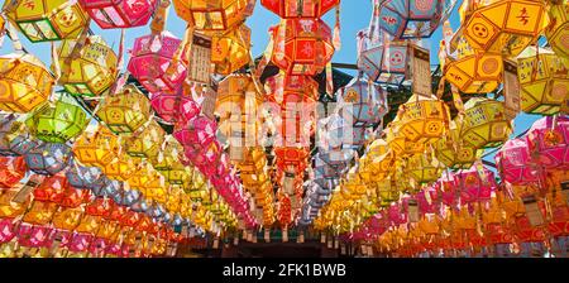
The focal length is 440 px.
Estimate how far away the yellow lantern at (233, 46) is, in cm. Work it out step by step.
Edge pixels: (245, 24), (214, 72)
True size ≈ 42.5 cm
Size in the image = sqrt((245 - 214)^2 + (72 - 24)^2) = 57 px
Distance from the camera = focal length * true size / size in the image = 440 * 42.5 / 57 = 328.1 cm
